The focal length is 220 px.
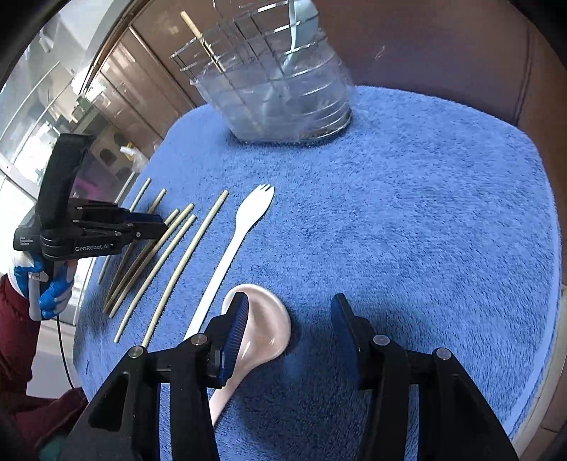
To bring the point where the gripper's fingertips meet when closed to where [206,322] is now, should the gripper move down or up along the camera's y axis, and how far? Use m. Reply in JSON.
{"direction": "down", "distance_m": 0.030}

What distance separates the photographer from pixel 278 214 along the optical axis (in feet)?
0.586

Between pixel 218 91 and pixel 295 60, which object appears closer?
pixel 295 60

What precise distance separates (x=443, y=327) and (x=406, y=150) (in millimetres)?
145

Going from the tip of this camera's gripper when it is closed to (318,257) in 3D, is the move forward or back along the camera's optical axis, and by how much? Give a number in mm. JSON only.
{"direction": "forward", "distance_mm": 24}

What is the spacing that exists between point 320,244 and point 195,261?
11.8 cm

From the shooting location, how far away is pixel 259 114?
17.7 centimetres

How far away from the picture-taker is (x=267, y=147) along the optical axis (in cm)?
21.8

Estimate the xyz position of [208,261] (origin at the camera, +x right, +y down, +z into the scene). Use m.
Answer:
(-0.073, 0.017, 0.186)

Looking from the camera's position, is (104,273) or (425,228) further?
(104,273)

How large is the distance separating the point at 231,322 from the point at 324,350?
0.234 ft

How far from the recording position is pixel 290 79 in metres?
0.132

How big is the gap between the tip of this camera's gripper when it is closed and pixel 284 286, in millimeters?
25

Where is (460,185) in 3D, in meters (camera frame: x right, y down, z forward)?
(0.138, -0.046, 0.131)

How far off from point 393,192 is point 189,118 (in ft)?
1.285

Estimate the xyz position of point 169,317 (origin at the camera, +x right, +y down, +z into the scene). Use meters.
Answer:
(-0.115, 0.073, 0.179)

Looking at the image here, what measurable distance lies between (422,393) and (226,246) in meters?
0.174

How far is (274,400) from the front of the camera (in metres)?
0.122

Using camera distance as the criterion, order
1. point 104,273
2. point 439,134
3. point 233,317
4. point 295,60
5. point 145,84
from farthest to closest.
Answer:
1. point 145,84
2. point 104,273
3. point 439,134
4. point 295,60
5. point 233,317

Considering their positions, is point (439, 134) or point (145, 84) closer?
point (439, 134)

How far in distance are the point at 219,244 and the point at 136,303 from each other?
133 mm

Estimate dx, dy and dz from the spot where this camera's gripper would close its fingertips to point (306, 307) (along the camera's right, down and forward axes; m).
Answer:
(0.011, 0.008, 0.013)

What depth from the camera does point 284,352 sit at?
0.443 feet

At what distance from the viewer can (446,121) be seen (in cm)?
15.3

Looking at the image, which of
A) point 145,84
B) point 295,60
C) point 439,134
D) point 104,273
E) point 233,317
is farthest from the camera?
point 145,84

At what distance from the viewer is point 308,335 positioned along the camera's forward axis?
0.440 ft

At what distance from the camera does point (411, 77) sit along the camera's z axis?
0.566 ft
